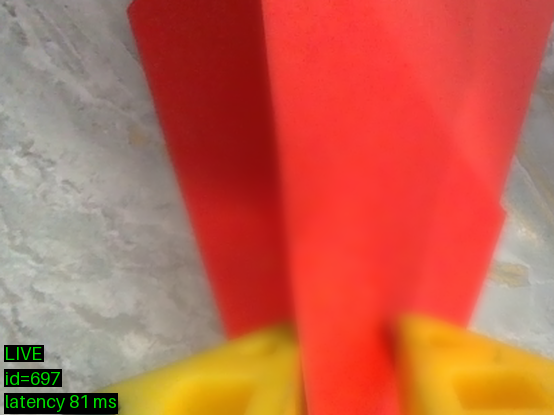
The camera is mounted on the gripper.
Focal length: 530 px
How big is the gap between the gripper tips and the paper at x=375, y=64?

5.6 centimetres

